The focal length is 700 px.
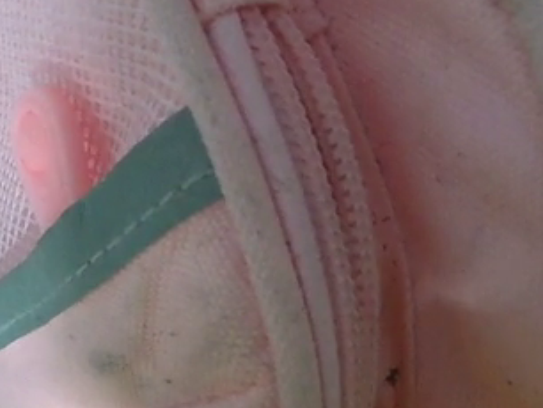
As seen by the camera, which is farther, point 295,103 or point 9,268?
point 9,268

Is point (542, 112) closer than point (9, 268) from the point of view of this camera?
Yes

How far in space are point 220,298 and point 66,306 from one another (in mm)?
33

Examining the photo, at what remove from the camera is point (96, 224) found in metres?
0.092

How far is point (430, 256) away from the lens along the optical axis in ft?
0.291

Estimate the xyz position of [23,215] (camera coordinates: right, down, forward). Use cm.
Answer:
(-3.7, 0.2, 10.2)

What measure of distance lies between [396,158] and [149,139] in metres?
0.030

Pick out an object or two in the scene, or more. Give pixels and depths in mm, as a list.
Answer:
- grey-green trim strip (31,298): 106 mm

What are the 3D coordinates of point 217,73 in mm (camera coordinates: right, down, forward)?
(-6, -14, 75)

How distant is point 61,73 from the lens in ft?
0.295

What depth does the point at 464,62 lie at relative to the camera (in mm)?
80

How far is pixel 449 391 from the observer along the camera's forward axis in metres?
0.092

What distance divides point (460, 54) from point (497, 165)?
1.3 centimetres

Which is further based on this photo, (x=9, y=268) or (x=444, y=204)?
(x=9, y=268)

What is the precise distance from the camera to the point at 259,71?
0.249 feet

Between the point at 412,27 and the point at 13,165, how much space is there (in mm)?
59

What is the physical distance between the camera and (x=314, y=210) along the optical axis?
0.078 meters

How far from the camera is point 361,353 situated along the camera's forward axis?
0.271ft
